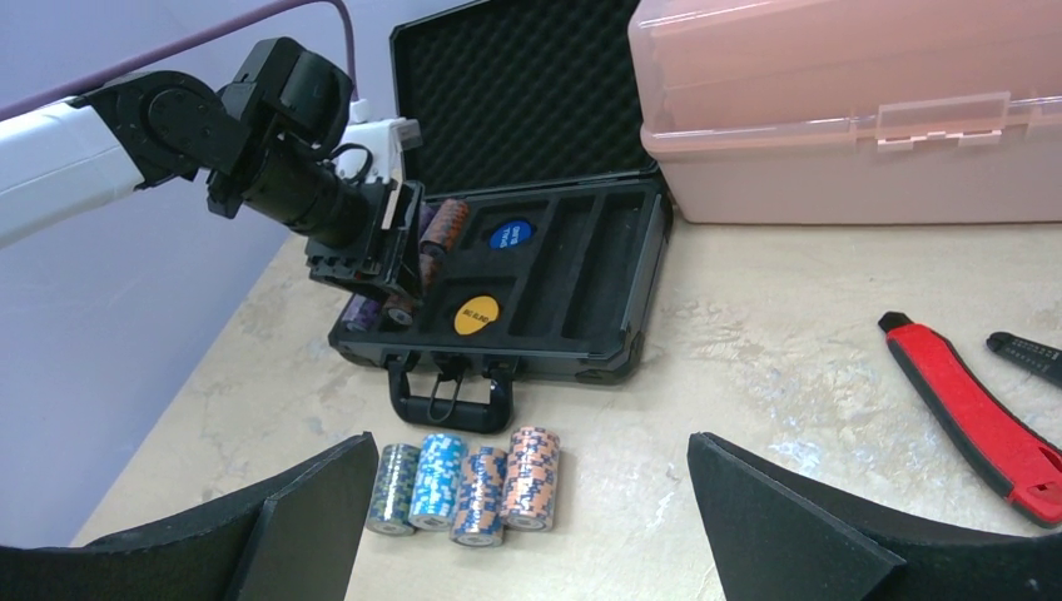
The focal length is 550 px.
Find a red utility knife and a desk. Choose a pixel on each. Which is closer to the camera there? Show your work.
Red utility knife: at (971, 406), depth ≈ 33.0 cm
Desk: at (752, 339), depth ≈ 44.0 cm
Comparison: 33.0 < 44.0
Closer to the camera: red utility knife
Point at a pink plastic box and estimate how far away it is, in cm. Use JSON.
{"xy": [852, 113], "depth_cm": 38.3}
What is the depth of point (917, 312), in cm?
39.9
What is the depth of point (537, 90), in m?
0.582
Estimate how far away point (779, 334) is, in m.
0.432
